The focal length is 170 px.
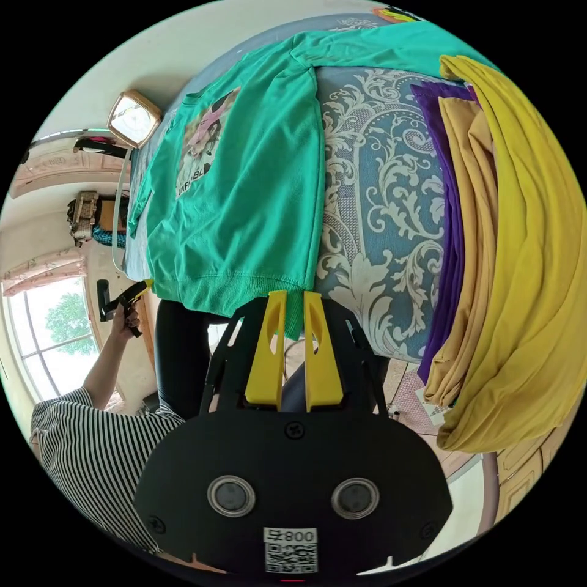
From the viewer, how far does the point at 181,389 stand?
34.5 cm

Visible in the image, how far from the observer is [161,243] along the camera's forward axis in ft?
1.123

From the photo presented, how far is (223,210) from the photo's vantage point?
22.2 centimetres

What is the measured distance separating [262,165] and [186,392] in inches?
19.81

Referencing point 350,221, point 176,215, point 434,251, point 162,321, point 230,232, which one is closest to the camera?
point 434,251

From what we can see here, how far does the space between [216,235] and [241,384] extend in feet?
0.754

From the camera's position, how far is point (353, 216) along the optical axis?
0.528 ft

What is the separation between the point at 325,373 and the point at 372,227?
0.486 feet

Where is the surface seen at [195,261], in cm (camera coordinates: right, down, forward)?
(-17.8, -6.5, 27.0)

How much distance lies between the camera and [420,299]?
0.140 m

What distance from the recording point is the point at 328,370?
6.9 centimetres

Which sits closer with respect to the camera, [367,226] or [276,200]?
[367,226]

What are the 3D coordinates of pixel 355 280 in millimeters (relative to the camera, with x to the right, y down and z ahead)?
(62, -18, 170)

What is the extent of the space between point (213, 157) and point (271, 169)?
6.45 inches

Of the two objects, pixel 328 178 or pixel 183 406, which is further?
pixel 183 406

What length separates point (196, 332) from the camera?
0.421m

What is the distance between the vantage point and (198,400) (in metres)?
0.347

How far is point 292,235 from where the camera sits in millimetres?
190

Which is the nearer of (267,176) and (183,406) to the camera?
(267,176)

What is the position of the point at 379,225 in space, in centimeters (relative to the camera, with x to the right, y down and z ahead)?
(8.3, -7.2, 15.0)

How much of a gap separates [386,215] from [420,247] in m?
0.047

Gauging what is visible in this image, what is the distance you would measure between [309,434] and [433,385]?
158 mm

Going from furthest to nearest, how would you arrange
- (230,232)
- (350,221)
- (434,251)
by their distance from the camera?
(230,232) → (350,221) → (434,251)
